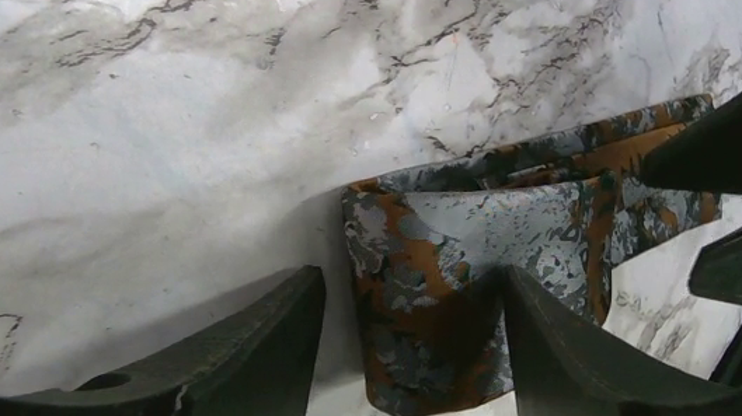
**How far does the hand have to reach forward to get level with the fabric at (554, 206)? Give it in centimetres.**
1.4 cm.

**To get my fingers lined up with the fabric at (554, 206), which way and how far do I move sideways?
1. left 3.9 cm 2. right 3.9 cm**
2

